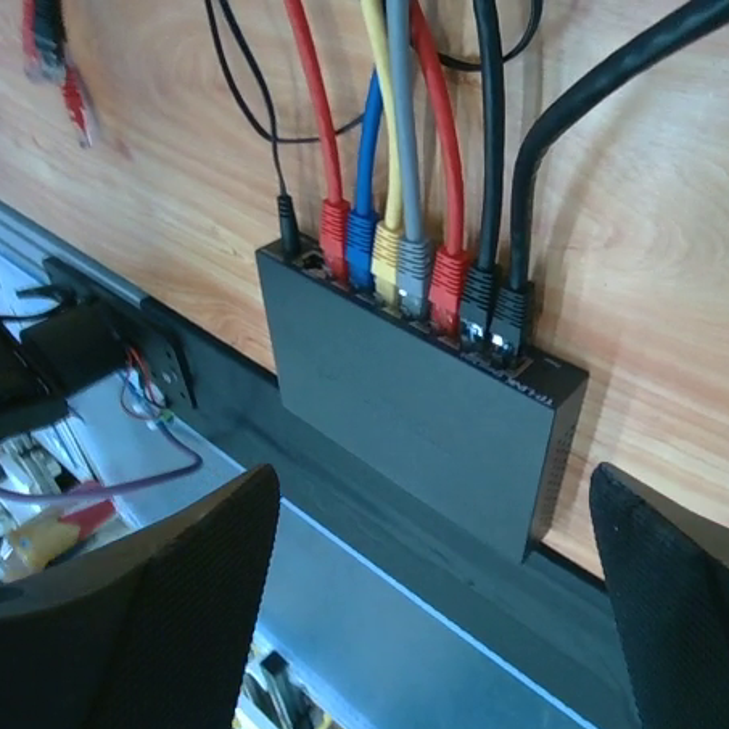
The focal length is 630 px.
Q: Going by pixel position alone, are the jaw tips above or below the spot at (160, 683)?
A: Above.
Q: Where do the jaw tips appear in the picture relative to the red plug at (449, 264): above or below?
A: Below.
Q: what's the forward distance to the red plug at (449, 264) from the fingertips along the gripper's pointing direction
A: ~3.7 in.
